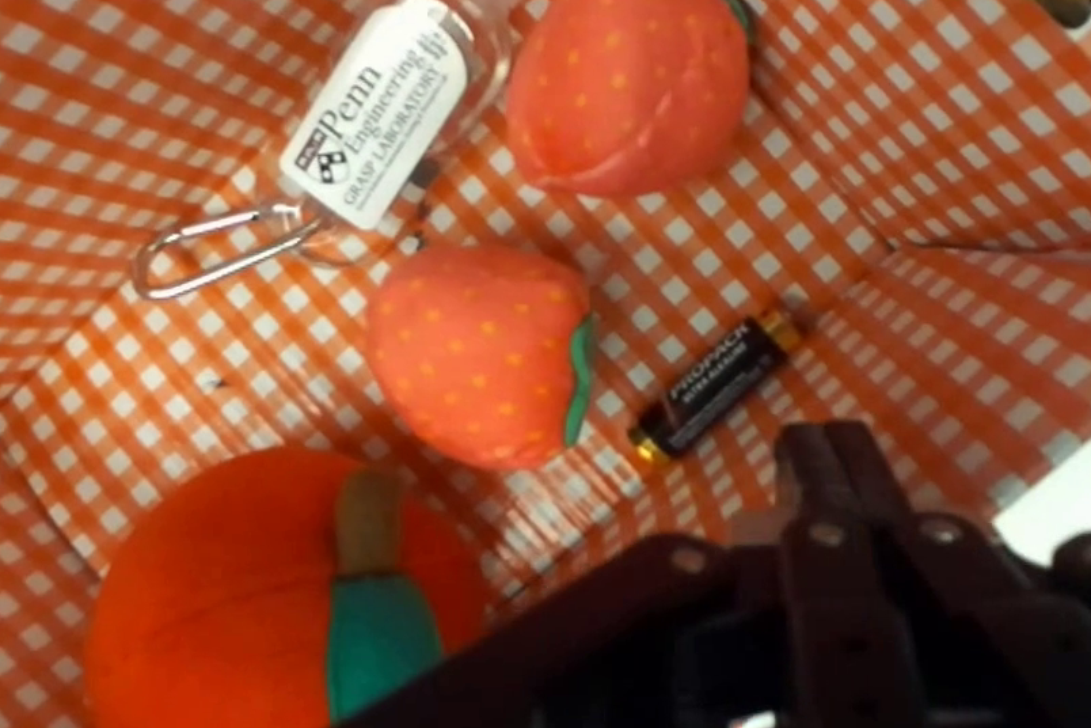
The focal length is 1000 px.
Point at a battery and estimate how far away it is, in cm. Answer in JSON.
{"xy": [751, 351], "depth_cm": 24.7}
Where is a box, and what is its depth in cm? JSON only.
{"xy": [932, 283], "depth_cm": 22.0}
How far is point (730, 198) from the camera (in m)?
0.254
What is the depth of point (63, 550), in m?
0.273
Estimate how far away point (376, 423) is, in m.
0.267
